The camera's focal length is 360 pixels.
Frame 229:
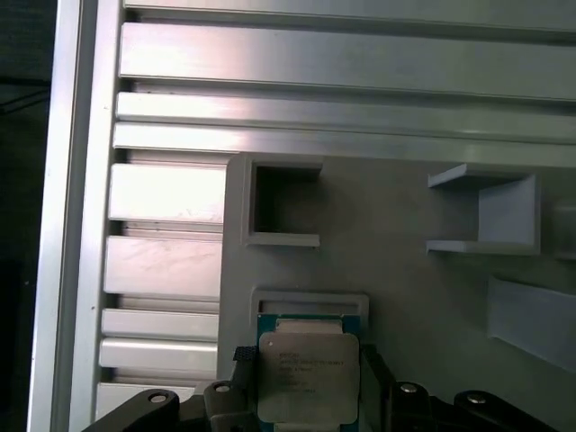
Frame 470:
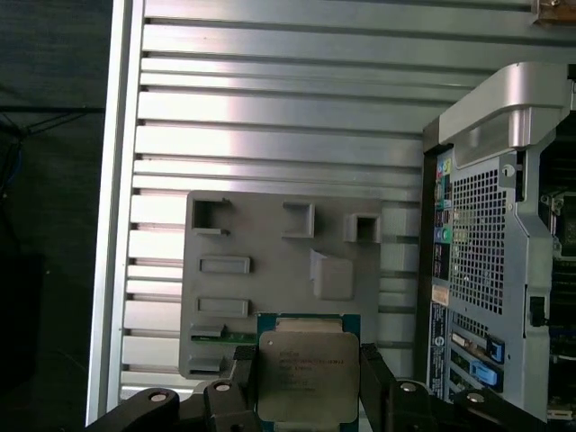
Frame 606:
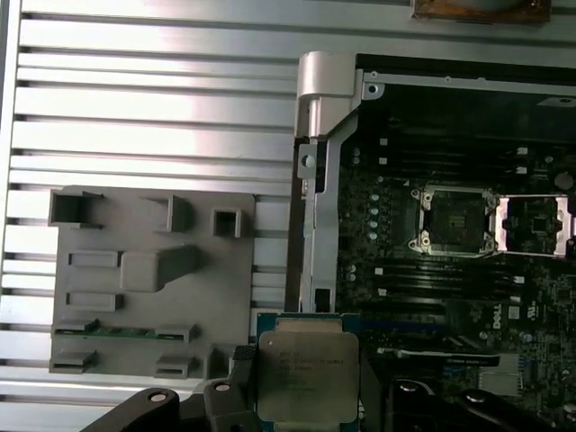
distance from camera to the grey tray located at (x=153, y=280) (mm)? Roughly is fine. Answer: 257
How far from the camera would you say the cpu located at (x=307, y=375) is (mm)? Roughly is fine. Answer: 148
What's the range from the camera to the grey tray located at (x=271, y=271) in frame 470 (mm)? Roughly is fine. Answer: 396
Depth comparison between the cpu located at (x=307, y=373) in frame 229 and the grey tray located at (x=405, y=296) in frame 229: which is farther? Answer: grey tray
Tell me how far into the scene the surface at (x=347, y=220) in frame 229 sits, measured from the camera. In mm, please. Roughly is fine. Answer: 188
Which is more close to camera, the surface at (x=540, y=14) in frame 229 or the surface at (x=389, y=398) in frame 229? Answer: surface at (x=389, y=398) in frame 229
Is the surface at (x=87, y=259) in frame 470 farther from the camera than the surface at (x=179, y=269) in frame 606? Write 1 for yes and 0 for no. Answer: 1
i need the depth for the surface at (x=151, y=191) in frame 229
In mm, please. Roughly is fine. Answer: 196
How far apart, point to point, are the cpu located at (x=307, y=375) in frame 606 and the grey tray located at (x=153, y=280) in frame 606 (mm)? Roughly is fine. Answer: 152
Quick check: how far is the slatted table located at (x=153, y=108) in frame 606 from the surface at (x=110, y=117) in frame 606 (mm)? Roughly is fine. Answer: 50
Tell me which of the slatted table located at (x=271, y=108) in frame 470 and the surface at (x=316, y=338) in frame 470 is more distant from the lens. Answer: slatted table located at (x=271, y=108) in frame 470
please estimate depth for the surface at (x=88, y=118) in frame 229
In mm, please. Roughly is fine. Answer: 199
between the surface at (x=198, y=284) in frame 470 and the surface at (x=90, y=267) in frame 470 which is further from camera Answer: surface at (x=90, y=267) in frame 470
